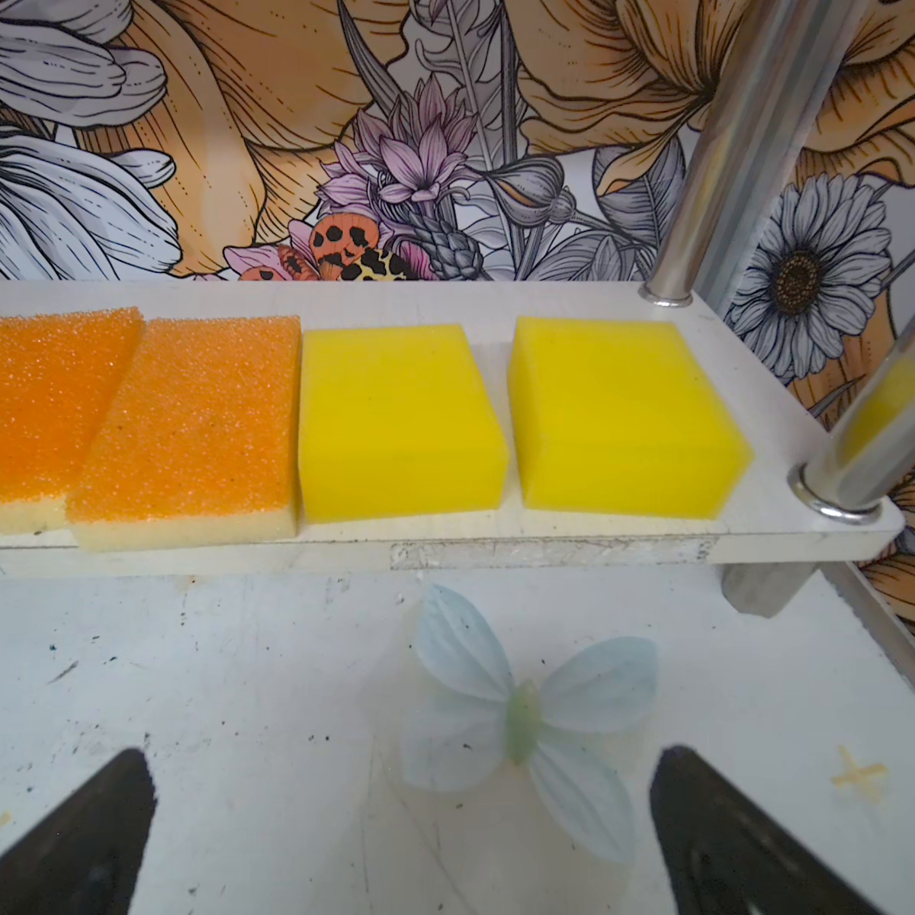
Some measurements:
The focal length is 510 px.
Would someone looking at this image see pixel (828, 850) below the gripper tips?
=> yes
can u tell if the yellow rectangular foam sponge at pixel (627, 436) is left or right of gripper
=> right
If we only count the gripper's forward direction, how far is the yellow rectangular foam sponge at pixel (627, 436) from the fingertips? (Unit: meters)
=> around 0.102m
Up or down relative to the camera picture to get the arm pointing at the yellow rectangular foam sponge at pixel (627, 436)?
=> up
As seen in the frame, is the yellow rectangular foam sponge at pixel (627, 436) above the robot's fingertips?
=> yes
